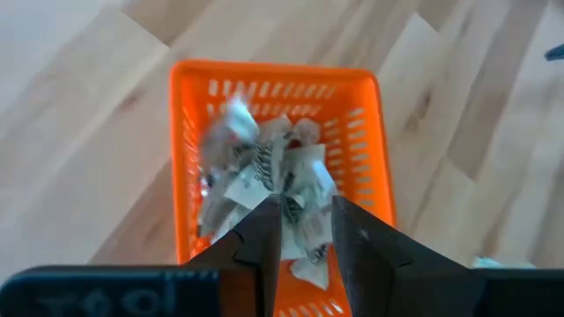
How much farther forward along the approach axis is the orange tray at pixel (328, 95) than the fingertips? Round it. 3 in
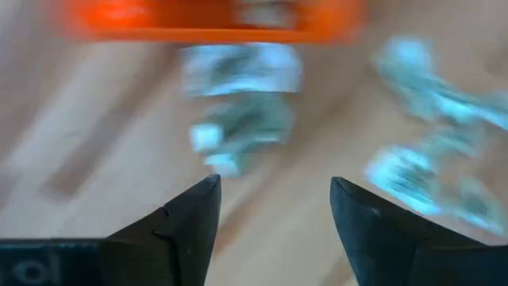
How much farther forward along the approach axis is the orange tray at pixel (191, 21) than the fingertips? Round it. 2 in
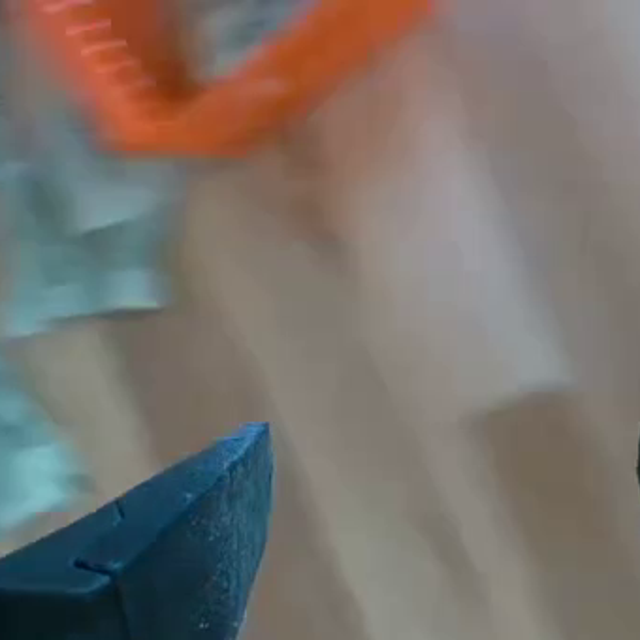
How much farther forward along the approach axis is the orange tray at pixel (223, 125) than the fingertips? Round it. 4 in
